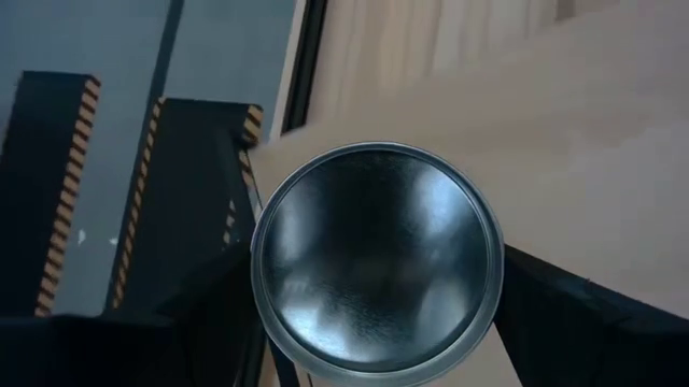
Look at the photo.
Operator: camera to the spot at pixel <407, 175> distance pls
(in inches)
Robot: Roughly 3.9 in
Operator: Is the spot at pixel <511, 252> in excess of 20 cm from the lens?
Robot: No
